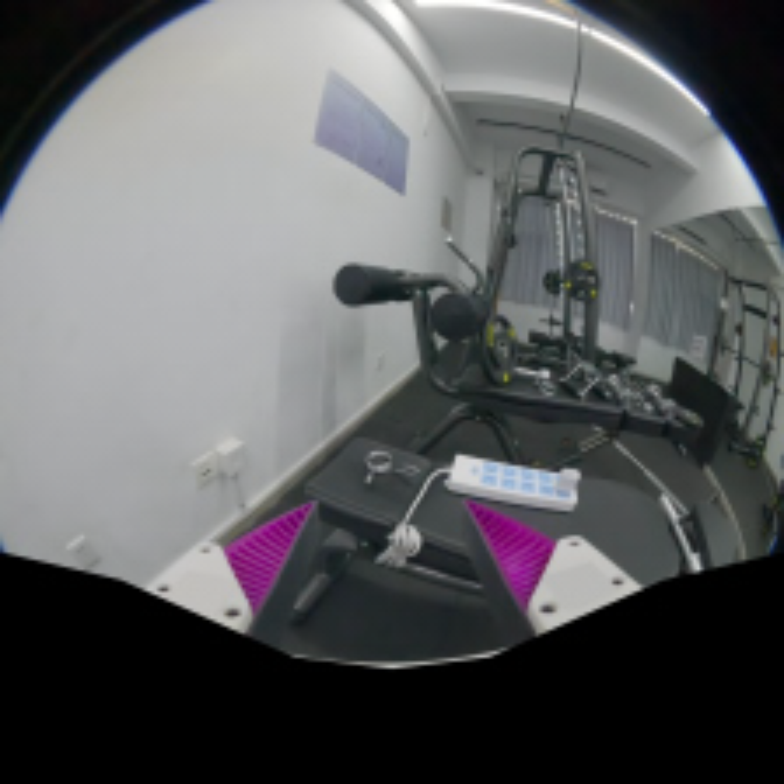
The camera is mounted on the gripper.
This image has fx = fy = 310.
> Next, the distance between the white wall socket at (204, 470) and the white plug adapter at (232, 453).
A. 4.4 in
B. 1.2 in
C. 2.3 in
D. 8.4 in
A.
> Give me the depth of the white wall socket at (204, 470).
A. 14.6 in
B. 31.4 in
B.
